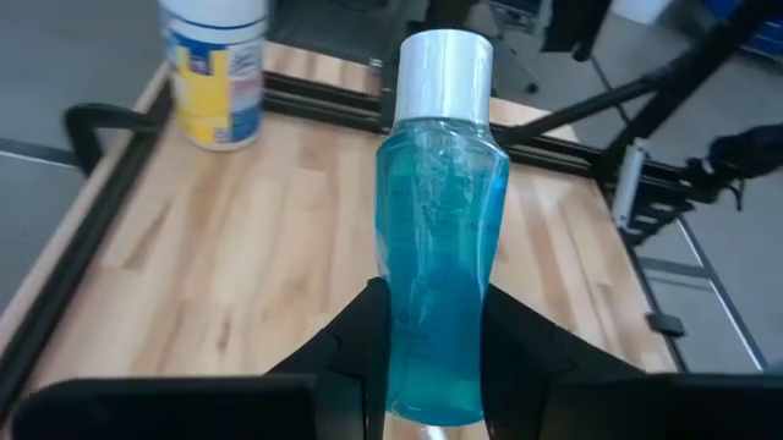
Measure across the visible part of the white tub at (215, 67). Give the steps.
Actual span ≈ 9.6 cm
Opposite edges: (174, 75), (262, 75)
Apparent span = 262 - 174 = 88 px
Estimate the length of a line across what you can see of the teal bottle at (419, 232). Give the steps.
Actual span ≈ 3.1 cm
Opposite edges: (374, 231), (498, 236)
Apparent span = √((498 - 374)² + (236 - 231)²) = 124 px
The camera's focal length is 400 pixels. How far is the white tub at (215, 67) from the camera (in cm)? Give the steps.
Distance = focal length × actual span / apparent span = 400 × 9.6 / 88 = 43.6 cm
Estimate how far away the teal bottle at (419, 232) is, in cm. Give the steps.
Distance = focal length × actual span / apparent span = 400 × 3.1 / 124 = 10.0 cm
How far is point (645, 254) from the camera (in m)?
1.950
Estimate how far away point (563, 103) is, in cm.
254.9
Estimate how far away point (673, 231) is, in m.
2.133
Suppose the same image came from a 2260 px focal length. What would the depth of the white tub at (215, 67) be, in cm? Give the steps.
Distance = focal length × actual span / apparent span = 2260 × 9.6 / 88 = 246.5 cm
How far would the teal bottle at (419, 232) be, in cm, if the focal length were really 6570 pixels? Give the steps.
Distance = focal length × actual span / apparent span = 6570 × 3.1 / 124 = 164.2 cm
